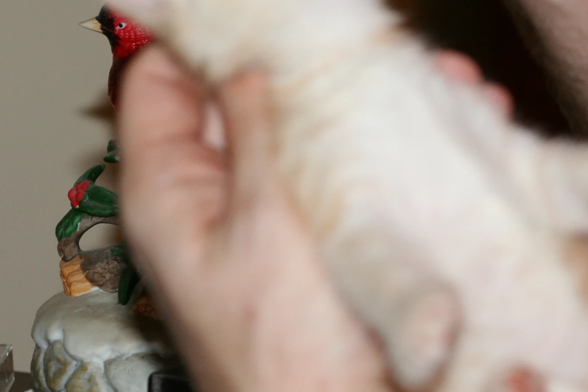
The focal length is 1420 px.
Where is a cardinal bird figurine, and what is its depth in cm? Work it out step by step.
Position in the image: (118, 42)
Opposite edges: (111, 9), (116, 107)
Size in the image = sqrt((116 - 111)^2 + (107 - 9)^2) = 98 px
Real size ≈ 4.5 cm
Depth = focal length * real size / size in the image = 1420 * 4.5 / 98 = 65.2 cm
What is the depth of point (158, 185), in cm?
48.7
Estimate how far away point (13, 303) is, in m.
0.789
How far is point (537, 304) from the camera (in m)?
0.472
